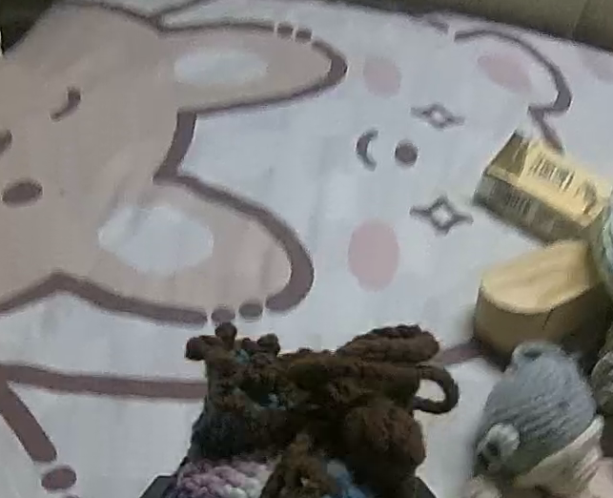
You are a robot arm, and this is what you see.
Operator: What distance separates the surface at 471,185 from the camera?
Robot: Looks like 441 mm.
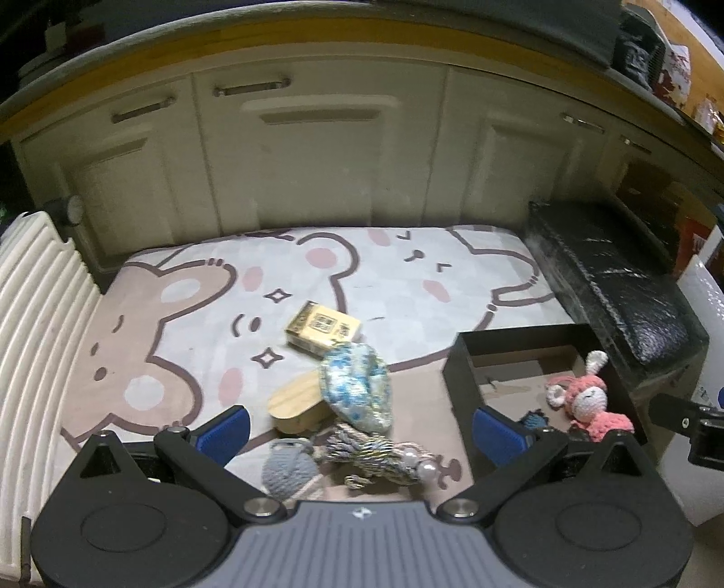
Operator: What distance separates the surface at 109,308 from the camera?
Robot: Looks like 431 mm.
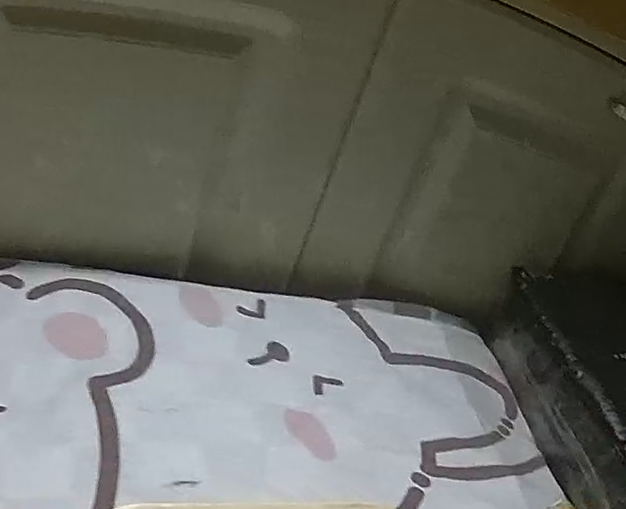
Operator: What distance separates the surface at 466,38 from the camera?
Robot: Looks like 493 mm.
